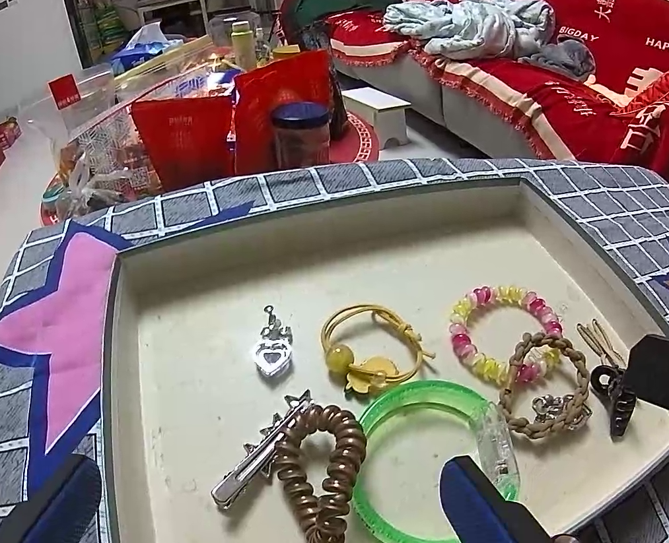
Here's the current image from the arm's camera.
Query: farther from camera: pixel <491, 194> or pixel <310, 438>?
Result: Pixel <491, 194>
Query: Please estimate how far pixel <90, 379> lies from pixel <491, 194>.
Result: 28.8 cm
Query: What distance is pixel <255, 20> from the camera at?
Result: 97.1 cm
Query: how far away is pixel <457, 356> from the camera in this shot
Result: 19.9 cm
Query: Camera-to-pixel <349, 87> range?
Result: 218.0 cm
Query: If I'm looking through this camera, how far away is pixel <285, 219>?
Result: 24.0 cm
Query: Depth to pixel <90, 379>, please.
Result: 18.5 cm
